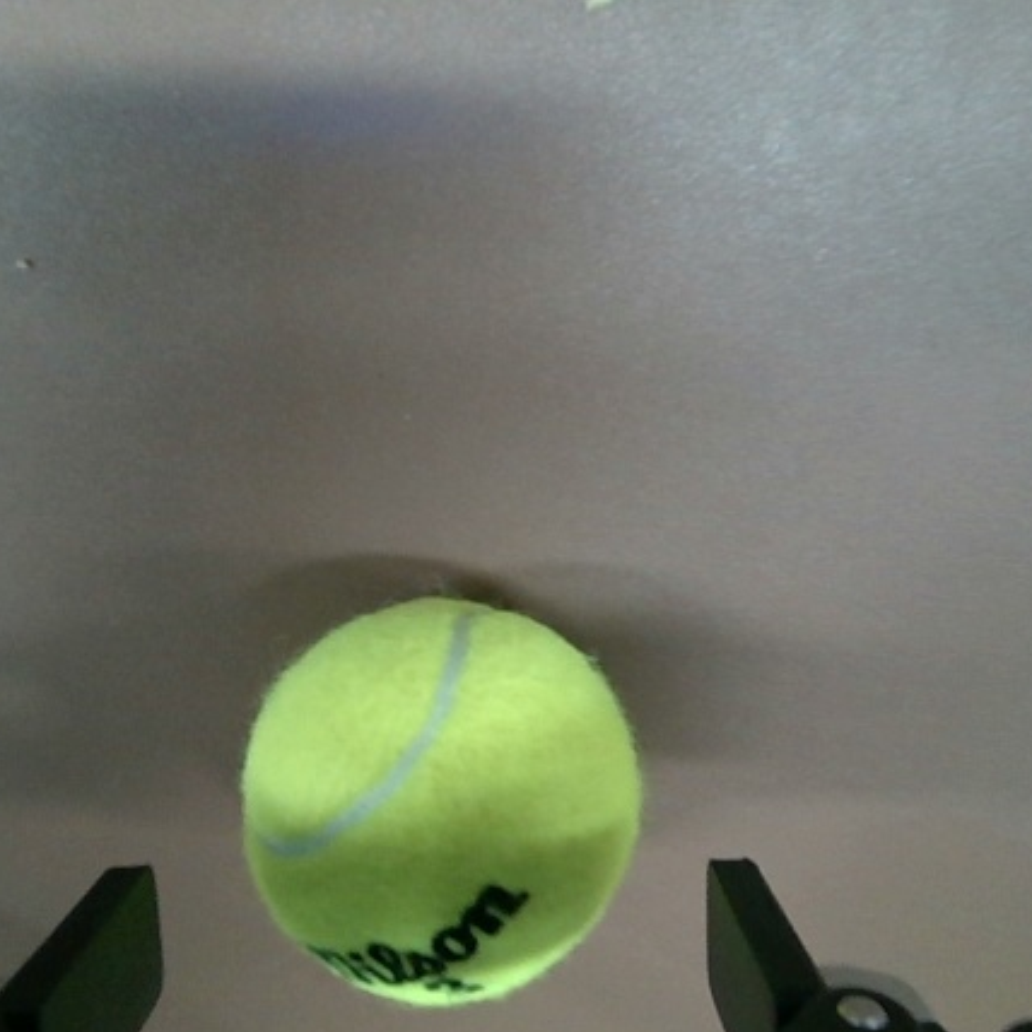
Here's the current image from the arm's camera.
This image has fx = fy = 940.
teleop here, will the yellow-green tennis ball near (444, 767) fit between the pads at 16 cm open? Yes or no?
yes
